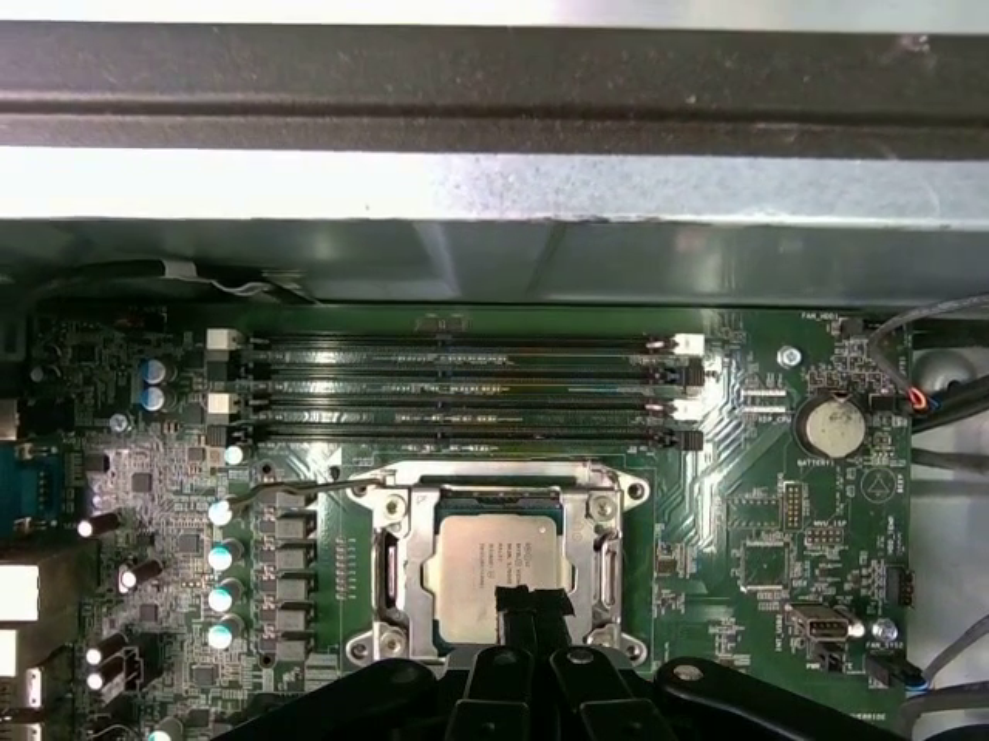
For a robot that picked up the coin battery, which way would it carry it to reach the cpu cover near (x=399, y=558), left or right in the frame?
left
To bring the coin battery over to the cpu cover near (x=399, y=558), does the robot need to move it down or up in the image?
down
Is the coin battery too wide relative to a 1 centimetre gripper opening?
yes
